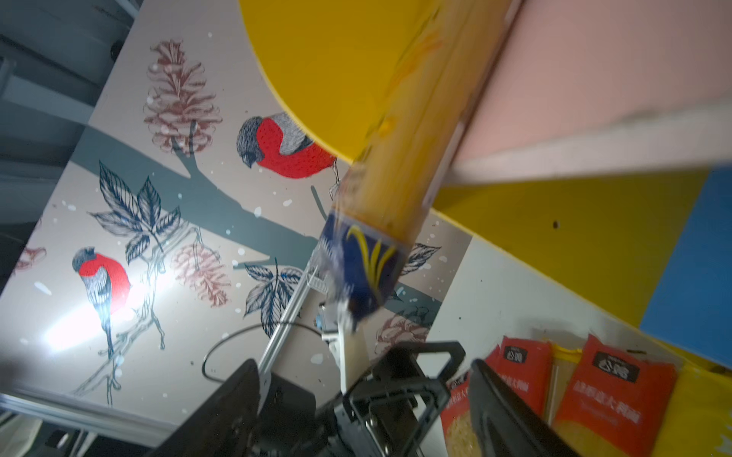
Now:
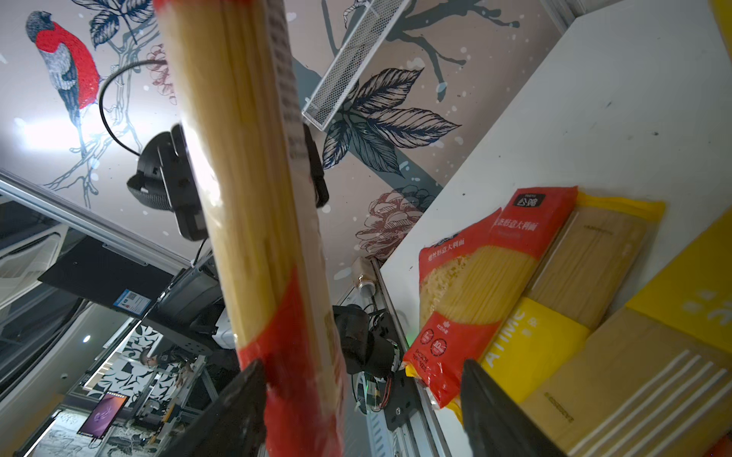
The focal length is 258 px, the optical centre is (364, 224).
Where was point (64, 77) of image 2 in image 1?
[100, 292]
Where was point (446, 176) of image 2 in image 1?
[440, 291]
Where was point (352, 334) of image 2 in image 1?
out of view
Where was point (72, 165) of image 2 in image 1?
[99, 367]
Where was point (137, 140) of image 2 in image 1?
[160, 330]
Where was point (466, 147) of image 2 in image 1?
[451, 263]
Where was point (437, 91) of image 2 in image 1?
hidden
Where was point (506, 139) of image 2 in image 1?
[483, 264]
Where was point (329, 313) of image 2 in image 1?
moved
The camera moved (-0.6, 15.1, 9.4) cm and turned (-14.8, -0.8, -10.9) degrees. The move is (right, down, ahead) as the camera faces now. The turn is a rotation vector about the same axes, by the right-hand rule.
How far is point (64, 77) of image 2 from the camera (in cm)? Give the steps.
Same point in image 1: (100, 292)
Lens distortion: small, but non-square pixels can throw off triangulation
Estimated depth ≈ 51.2 cm
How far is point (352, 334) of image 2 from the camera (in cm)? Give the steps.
Same point in image 1: out of view, so can't triangulate
Estimated depth ≈ 40.8 cm
